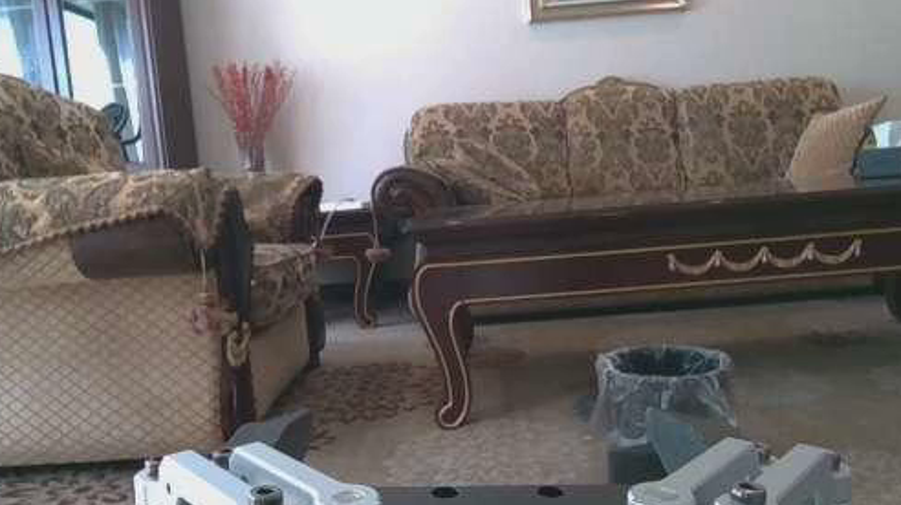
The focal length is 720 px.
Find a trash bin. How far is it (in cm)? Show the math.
Location: (683, 381)
Edge pixels: (590, 418), (730, 406)
Size in pixels = sqrt((730 - 590)^2 + (418 - 406)^2) = 141 px
Physical size ≈ 22.9 cm
Depth = focal length * physical size / size in pixels = 720 * 22.9 / 141 = 116.9 cm
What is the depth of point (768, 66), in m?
3.650
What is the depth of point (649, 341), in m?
2.470
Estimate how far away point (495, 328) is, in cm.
287.5
